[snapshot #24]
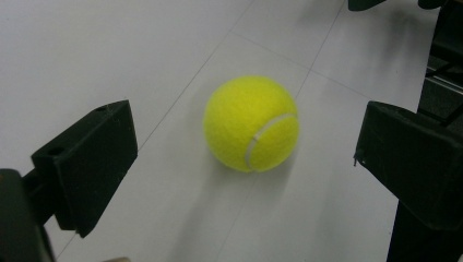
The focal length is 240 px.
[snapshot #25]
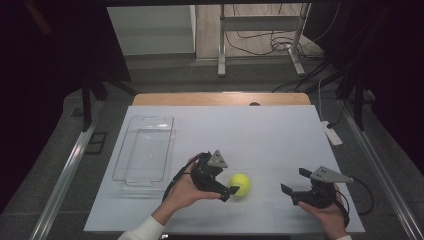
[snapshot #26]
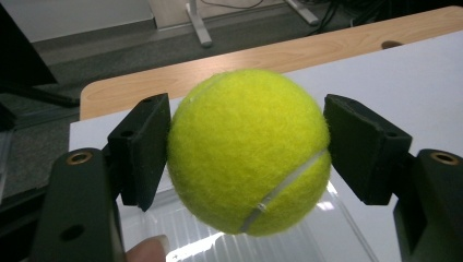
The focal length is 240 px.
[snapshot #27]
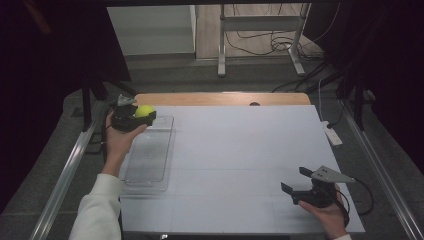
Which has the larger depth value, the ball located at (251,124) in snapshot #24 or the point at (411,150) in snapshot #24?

The ball located at (251,124) in snapshot #24.

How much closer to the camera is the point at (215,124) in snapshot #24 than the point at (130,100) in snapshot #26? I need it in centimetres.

21.8 cm.

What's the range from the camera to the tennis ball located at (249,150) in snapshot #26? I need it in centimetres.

6.5 cm.

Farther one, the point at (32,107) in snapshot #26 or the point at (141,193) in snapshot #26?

The point at (32,107) in snapshot #26.

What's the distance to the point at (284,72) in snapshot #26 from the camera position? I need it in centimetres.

40.0 cm.

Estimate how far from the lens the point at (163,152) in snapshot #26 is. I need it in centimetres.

9.1 cm.

